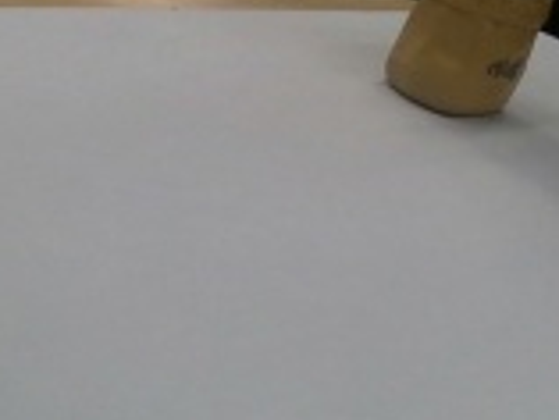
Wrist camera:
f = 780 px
Prompt: Distance, the spot at pixel column 368, row 94 to the pot located at column 468, row 37?
Response: 6.4 cm

Prompt: The pot located at column 468, row 37 — depth?
Response: 45.5 cm

Prompt: In the actual world, the spot at pixel column 151, row 179 is how far from the spot at pixel column 254, row 154?
Response: 6.5 cm

Prompt: Where along the depth axis is the spot at pixel column 368, row 94, counting from the camera?
Response: 47.2 cm

Prompt: Measure the straight-line distance from the spot at pixel column 361, row 347 to the spot at pixel column 496, row 193.
Response: 17.0 cm

Prompt: Can you tell how far the spot at pixel column 361, row 347 is from the camera?
Response: 25.1 cm

Prompt: Depth reading at the spot at pixel column 347, row 386?
Response: 23.1 cm

